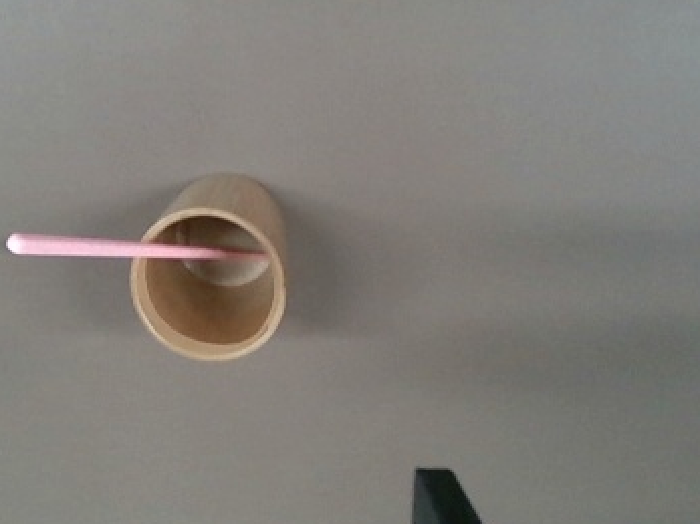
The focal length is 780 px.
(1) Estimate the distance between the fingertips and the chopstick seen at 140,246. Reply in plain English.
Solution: Straight-line range from the fingertips to the chopstick seen at 140,246: 9.1 inches.
